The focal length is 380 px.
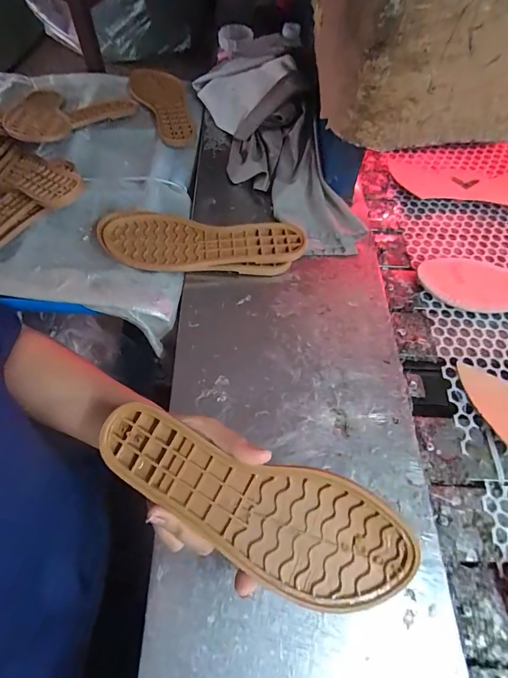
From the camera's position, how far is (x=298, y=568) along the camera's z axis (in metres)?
0.277

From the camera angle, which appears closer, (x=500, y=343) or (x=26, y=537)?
(x=26, y=537)

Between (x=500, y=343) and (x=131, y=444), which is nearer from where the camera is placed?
(x=131, y=444)

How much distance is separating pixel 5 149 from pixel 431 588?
70.7 centimetres

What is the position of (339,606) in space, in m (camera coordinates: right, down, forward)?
(0.057, 0.179, 0.270)

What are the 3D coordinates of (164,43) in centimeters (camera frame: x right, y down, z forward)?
(-25.7, -84.7, 104.5)

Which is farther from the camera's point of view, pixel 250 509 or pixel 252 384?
pixel 252 384

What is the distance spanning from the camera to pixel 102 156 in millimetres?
585

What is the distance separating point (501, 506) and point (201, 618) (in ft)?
0.935

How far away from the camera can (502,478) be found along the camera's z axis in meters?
0.386

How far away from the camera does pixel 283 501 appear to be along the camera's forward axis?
0.284m

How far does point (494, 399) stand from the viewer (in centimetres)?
41.4

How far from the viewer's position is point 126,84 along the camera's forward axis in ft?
2.131

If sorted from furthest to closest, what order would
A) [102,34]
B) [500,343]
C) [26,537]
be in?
[102,34] → [500,343] → [26,537]

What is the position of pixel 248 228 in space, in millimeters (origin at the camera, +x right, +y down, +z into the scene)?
(-7, -138, 467)

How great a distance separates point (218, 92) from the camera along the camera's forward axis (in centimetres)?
59.6

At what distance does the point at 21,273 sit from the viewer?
0.430m

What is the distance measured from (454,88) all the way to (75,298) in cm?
43.4

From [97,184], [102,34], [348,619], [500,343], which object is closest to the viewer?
[348,619]

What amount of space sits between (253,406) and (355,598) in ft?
0.554

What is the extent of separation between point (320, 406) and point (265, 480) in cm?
12.1

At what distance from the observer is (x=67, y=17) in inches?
34.37

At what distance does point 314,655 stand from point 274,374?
22.1 cm
